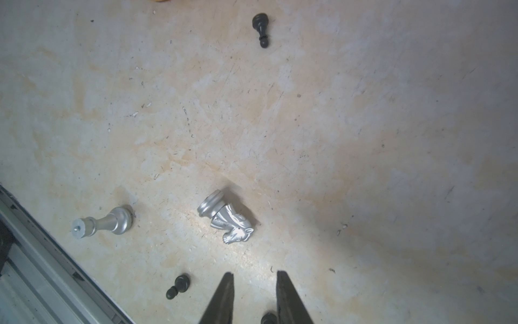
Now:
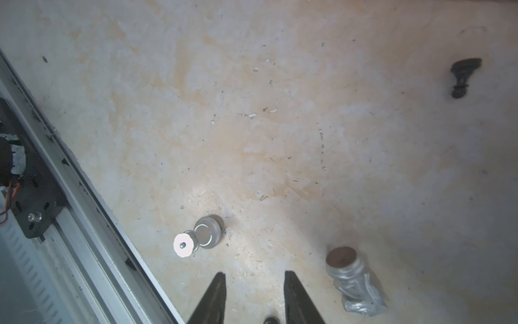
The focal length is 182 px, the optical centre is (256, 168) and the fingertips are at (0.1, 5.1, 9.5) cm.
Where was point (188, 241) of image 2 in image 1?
[81, 224]
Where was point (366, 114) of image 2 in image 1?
[211, 83]
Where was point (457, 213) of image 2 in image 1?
[289, 134]
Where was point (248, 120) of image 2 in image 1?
[133, 119]
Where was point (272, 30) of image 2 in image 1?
[135, 44]
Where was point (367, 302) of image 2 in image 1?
[235, 228]
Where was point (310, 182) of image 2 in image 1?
[185, 150]
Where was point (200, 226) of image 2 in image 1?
[107, 215]
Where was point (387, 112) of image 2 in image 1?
[225, 76]
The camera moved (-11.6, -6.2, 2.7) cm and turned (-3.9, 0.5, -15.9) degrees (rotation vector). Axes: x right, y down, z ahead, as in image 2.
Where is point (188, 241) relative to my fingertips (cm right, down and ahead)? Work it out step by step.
In image 1: (81, 224)
Lens distortion: small
Without the rotation = (81, 224) rotated by (3.9, -0.5, 15.9) degrees = (73, 161)
Parallax in x = 73 - 188 = -115 px
Pixels from centre = 73 - 256 = -183 px
Depth = (focal length * move right - pixels from centre * move ahead) / parallax = (182 * (-11.6) - (-183) * 2.7) / (-115) = (-2111.2 - (-494.1)) / (-115) = -1617.1 / (-115) = 14.1 cm
Right of the camera ~ -5.2 cm
Down from the camera ~ 5.2 cm
Offset = (right, down, depth) - fingertips = (-5.2, 5.2, 14.1) - (0.1, 5.1, 9.5) = (-5.3, 0.1, 4.6) cm
Is that point where the fingertips would close? no
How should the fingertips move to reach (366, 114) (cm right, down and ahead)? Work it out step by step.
In image 1: (211, 83)
Lens distortion: small
Without the rotation = (211, 83) rotated by (3.9, -0.5, 15.9) degrees = (235, 58)
Parallax in x = 235 - 366 = -131 px
Pixels from centre = 235 - 256 = -21 px
Depth = (focal length * move right - pixels from centre * move ahead) / parallax = (182 * (-11.6) - (-21) * 2.7) / (-131) = (-2111.2 - (-56.7)) / (-131) = -2054.5 / (-131) = 15.7 cm
Right of the camera ~ 9.6 cm
Down from the camera ~ -4.4 cm
Offset = (right, down, depth) - fingertips = (9.6, -4.4, 15.7) - (0.1, 5.1, 9.5) = (9.5, -9.5, 6.2) cm
Is that point where the fingertips would close? no
